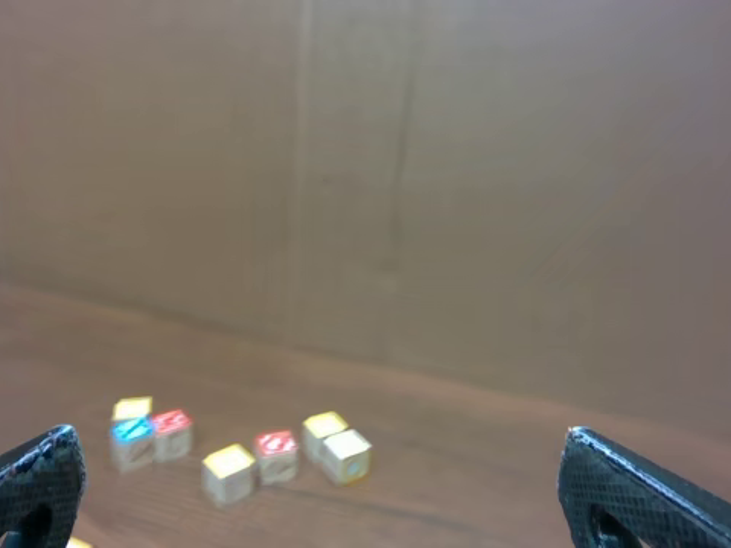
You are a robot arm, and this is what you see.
### Nudging the red-K block at (172,420) so it sits nearer the image's vertical centre line means moving it which way, right or left?
Right.

### If this image were rotated 180 degrees, which side of the gripper would the red-K block at (172,420) be on, left or right?
Right.

